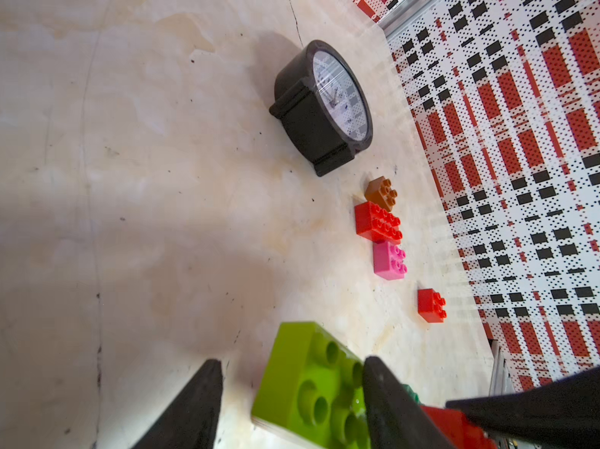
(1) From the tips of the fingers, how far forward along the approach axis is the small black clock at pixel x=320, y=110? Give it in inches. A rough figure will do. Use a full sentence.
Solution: The fingertips would draw level with the small black clock at pixel x=320, y=110 after a forward move of 7 in.
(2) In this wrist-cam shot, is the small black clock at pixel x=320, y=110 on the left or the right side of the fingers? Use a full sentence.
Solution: In this image, the small black clock at pixel x=320, y=110 sits on the gripper's right.
